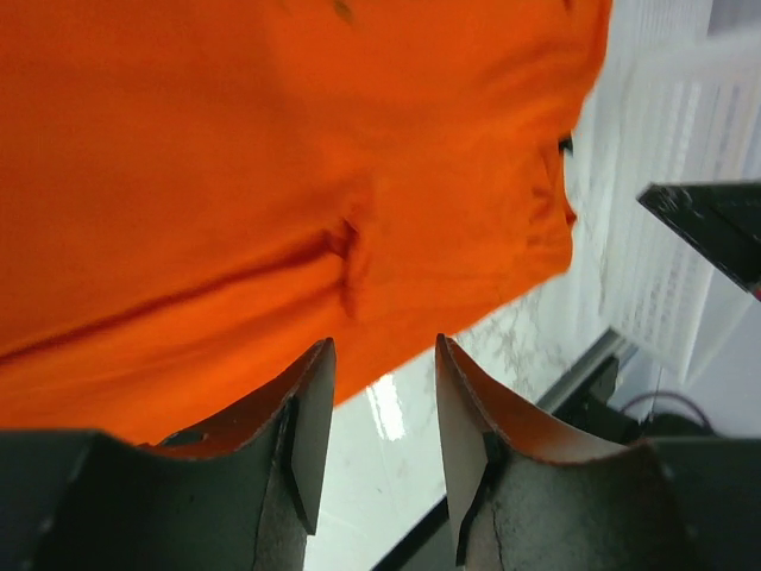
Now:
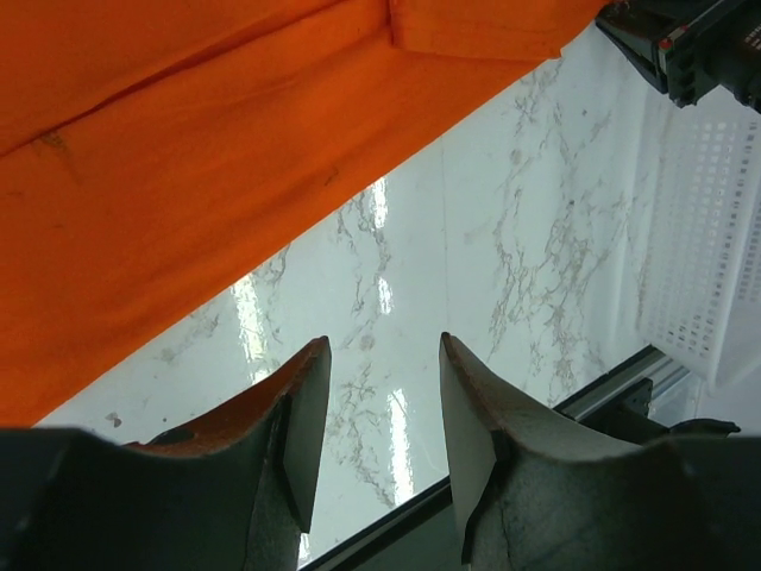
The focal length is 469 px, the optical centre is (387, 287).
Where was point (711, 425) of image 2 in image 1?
[681, 422]
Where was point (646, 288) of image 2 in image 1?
[608, 273]
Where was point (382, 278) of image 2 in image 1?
hidden
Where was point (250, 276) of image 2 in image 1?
hidden
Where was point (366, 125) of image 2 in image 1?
[185, 239]
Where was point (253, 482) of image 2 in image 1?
on the gripper
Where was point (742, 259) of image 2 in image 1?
hidden
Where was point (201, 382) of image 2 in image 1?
out of view
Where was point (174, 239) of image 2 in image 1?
out of view
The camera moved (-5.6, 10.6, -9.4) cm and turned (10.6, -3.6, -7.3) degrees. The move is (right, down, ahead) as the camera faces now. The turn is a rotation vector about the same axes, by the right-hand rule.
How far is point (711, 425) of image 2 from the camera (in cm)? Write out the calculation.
Match in image 1: (681, 422)
Lens distortion: small
Without the rotation = (681, 422) rotated by (-10.6, 3.6, 7.3) degrees = (723, 576)
Shift in y = 576 - 425 = 151 px
Pixels from centre = 576 - 287 = 289 px
Depth = (focal length · move down - pixels from centre · move ahead) / shift = (469 · 10.6 - 289 · (-9.4)) / 151 = (4971.4 - (-2716.6)) / 151 = 7688 / 151 = 50.9 cm
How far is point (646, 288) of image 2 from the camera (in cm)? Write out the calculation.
Match in image 1: (608, 273)
Lens distortion: small
Without the rotation = (608, 273) rotated by (-10.6, 3.6, 7.3) degrees = (644, 393)
Shift in y = 393 - 288 = 105 px
Pixels from centre = 393 - 287 = 106 px
Depth = (focal length · move down - pixels from centre · move ahead) / shift = (469 · 10.6 - 106 · (-9.4)) / 105 = (4971.4 - (-996.4)) / 105 = 5967.8 / 105 = 56.8 cm
